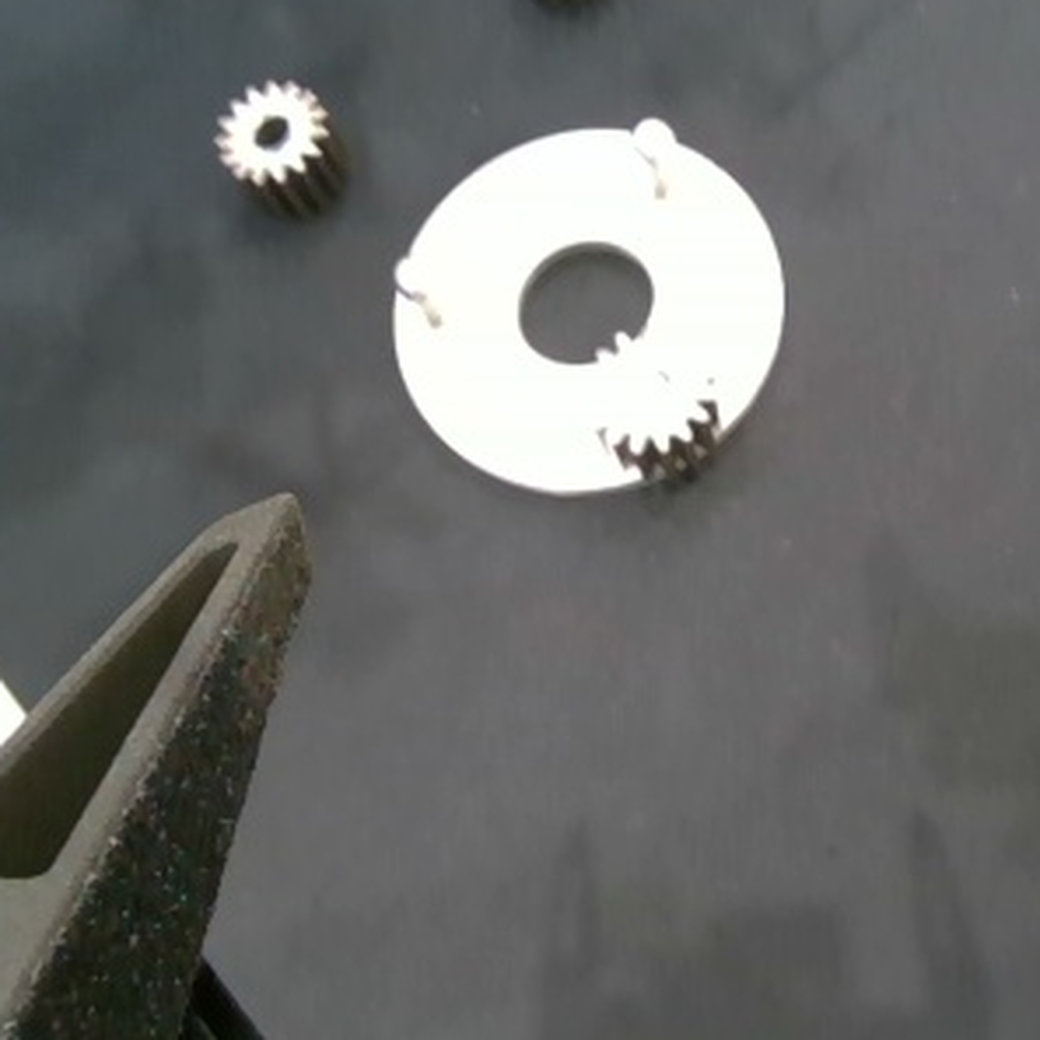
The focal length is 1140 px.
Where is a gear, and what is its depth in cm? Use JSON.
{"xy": [281, 145], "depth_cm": 42.1}
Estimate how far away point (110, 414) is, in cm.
42.1
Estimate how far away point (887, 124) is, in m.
0.406
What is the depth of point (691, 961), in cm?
34.5
